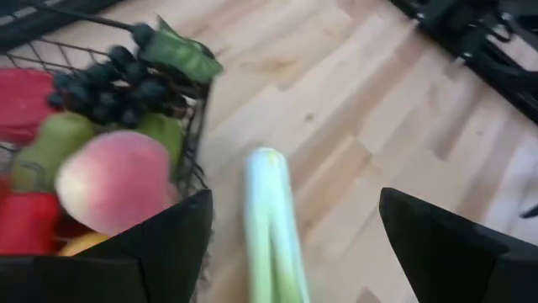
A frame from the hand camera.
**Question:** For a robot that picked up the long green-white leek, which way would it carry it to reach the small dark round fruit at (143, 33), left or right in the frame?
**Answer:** left

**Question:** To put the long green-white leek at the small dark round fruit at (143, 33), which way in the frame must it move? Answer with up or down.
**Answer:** up

